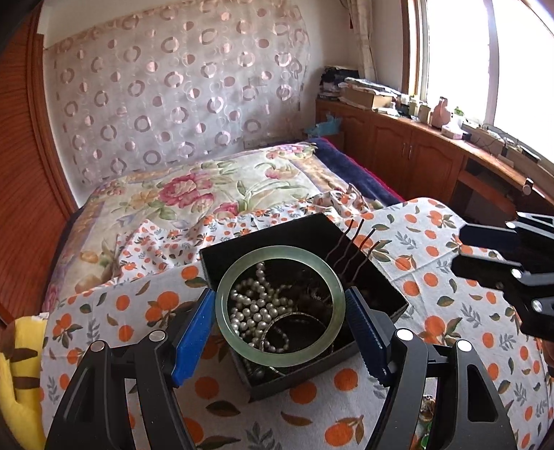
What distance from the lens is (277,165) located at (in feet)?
3.65

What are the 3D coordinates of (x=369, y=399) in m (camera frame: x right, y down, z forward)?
(0.074, 0.139, 0.126)

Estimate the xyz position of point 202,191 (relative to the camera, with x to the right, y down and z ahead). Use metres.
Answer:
(-0.328, -0.150, 0.942)

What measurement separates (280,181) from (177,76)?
1356mm

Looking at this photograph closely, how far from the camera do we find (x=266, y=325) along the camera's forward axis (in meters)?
0.17

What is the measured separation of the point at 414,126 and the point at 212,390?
152.4 centimetres

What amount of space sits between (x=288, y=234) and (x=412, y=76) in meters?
2.00

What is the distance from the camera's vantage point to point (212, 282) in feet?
0.64

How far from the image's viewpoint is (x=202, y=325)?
0.302 ft

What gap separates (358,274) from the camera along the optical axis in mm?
179

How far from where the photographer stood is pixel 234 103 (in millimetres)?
1709

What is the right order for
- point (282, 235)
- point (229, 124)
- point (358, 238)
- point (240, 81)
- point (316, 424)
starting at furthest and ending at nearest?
point (229, 124)
point (240, 81)
point (358, 238)
point (282, 235)
point (316, 424)

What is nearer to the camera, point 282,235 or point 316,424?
point 316,424

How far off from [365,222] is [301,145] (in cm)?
116.9

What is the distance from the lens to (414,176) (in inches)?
48.63

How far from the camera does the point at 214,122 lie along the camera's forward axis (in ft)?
5.71

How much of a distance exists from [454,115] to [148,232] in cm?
184.9

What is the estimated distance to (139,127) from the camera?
58.02 inches

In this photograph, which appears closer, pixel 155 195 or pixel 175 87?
pixel 155 195

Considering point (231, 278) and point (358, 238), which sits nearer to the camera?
point (231, 278)

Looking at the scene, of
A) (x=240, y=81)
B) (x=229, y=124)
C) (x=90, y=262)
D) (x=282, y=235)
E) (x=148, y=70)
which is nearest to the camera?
(x=282, y=235)

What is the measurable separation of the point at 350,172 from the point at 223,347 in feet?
3.38

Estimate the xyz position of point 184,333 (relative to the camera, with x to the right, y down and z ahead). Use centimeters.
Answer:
(-3.7, 4.3, 7.6)
